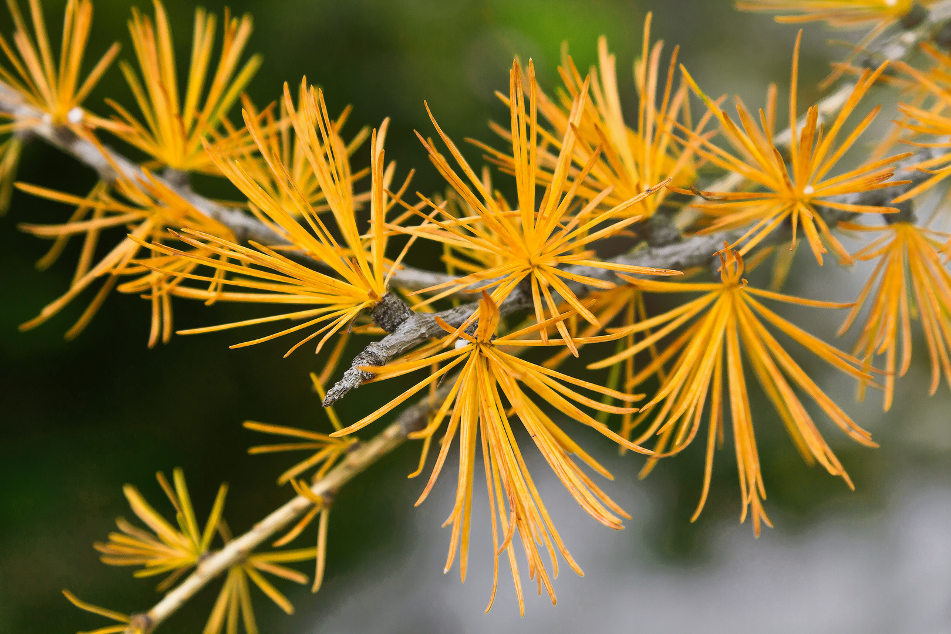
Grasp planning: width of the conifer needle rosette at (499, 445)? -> approximately 4 cm
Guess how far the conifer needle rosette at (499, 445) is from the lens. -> approximately 7 cm
